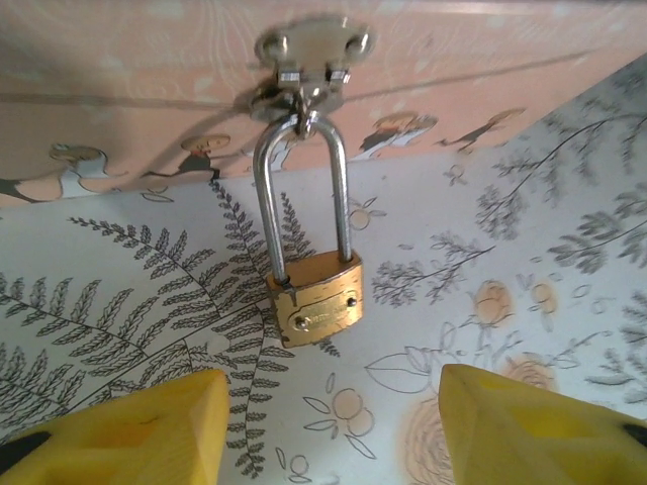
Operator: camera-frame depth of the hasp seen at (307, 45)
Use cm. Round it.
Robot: I'd say 7cm.
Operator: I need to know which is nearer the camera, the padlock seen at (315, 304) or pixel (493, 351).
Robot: The padlock seen at (315, 304) is closer to the camera.
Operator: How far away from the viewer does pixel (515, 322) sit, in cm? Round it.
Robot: Roughly 16cm.
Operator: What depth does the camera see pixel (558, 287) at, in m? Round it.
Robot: Maybe 0.17m.
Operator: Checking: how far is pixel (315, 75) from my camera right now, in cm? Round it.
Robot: 8cm.
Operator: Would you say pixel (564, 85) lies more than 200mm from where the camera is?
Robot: nope
